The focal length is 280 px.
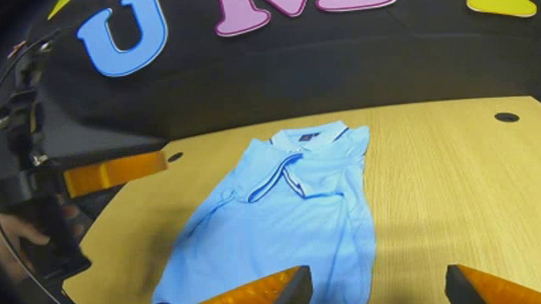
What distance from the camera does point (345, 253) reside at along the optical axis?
0.285 m

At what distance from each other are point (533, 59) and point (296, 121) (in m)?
0.647

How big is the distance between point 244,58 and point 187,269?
50.9 centimetres

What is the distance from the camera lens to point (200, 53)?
2.072 ft

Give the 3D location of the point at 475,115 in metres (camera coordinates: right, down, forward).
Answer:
(0.428, -0.105, 0.482)

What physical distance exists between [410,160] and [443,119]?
19.1 centimetres

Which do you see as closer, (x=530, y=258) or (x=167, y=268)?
(x=530, y=258)

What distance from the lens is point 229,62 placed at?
644mm

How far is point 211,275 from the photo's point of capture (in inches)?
13.12

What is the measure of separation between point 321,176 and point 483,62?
1.606 feet

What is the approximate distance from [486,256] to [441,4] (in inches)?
21.30

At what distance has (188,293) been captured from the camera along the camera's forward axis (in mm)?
314

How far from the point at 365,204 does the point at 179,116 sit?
2.142 feet

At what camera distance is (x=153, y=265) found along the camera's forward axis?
1.297ft

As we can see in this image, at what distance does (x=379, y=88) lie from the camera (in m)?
0.622

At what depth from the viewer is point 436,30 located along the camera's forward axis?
0.469 meters

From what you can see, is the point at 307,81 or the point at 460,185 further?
the point at 307,81

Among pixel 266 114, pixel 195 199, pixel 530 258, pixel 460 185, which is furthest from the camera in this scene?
pixel 266 114

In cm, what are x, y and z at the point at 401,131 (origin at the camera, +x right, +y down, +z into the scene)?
(26.0, -5.3, 52.0)

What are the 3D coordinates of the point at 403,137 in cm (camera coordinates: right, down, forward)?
(25.3, -3.6, 49.3)

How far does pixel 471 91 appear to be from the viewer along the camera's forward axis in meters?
0.548

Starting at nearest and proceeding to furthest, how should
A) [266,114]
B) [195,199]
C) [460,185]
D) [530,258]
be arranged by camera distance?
1. [530,258]
2. [460,185]
3. [195,199]
4. [266,114]

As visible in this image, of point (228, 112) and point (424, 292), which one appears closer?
point (424, 292)
